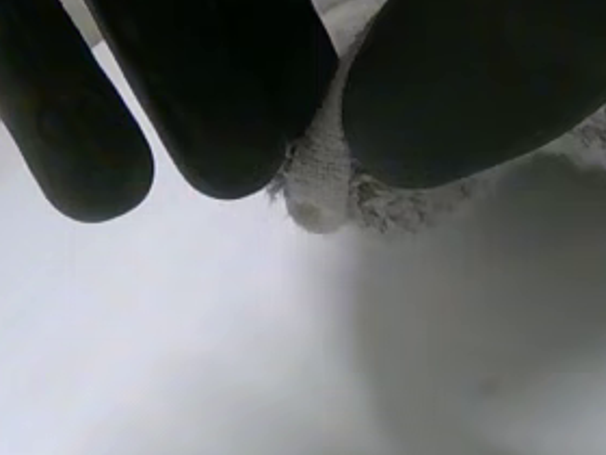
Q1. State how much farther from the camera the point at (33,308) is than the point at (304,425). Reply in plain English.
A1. The point at (33,308) is farther by 14.7 cm.

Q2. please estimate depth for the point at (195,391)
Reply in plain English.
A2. I'd estimate 27.3 cm.

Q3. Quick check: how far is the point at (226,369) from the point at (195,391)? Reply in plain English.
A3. 1.2 cm or so.

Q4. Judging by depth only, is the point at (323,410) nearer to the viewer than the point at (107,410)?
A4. yes

